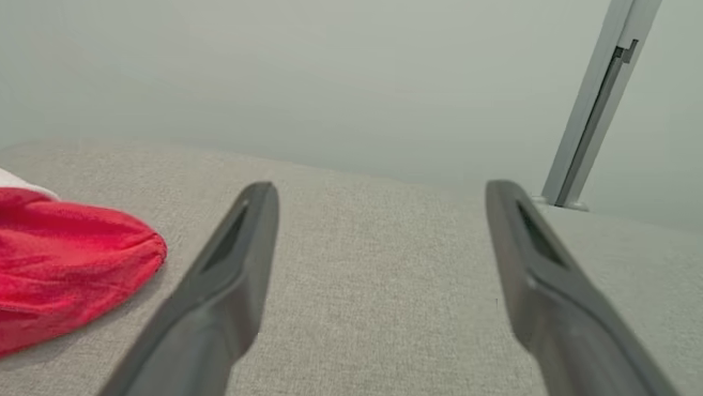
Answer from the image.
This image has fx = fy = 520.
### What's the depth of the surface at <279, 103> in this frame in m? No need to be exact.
About 0.76 meters.

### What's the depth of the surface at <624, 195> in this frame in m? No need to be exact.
About 0.81 meters.

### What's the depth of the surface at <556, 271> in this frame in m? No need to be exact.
About 0.08 meters.

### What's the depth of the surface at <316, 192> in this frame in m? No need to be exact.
About 0.46 meters.

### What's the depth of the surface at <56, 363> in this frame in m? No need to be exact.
About 0.27 meters.

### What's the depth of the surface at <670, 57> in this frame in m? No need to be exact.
About 0.69 meters.

